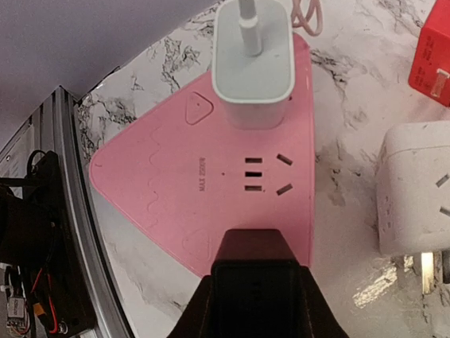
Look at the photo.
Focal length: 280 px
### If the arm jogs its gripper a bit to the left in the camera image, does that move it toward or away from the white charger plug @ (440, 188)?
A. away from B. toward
A. away from

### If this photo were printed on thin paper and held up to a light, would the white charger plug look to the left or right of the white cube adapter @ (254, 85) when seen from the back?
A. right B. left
B. left

